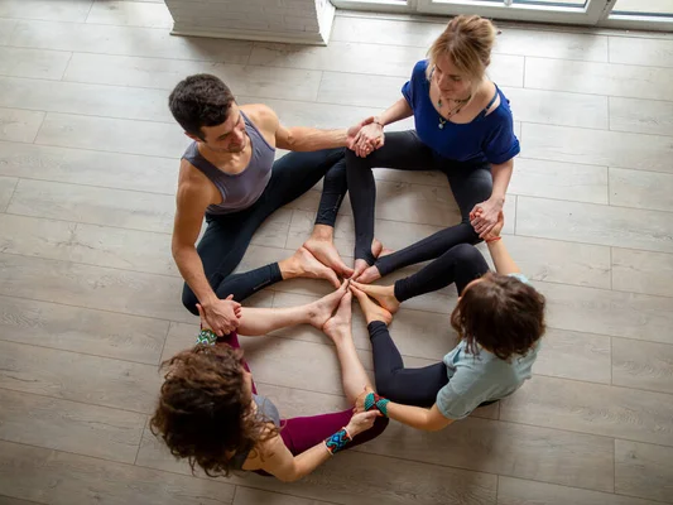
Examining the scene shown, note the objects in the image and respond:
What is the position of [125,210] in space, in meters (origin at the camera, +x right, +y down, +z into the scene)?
(-0.91, -0.18, 2.30)

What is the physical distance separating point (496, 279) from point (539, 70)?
146cm

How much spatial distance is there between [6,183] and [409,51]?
6.30 feet

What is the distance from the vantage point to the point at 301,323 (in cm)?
200

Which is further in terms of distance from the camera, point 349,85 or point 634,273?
point 349,85

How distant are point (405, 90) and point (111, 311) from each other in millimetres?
1428

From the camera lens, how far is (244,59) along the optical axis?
252cm

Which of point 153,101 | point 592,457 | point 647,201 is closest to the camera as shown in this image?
point 592,457

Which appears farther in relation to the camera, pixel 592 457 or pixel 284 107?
pixel 284 107

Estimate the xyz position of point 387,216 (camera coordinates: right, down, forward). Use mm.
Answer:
(207, -147, 2155)

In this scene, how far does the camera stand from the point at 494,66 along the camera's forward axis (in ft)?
7.73

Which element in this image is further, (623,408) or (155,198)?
(155,198)

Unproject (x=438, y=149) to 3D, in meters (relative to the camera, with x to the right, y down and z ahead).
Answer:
(0.38, -0.38, 1.95)

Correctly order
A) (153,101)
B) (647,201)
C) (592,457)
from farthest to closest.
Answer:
(153,101)
(647,201)
(592,457)

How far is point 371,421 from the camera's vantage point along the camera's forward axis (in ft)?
5.70

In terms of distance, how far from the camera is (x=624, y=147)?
2.18 metres

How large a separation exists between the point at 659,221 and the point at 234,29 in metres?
2.06

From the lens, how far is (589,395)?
6.00 ft

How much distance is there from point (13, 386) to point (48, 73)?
1.52m

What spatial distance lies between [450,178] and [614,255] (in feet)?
2.29

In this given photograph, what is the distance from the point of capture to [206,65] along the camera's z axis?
2530 millimetres

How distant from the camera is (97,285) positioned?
217cm

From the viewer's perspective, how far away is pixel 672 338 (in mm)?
1874
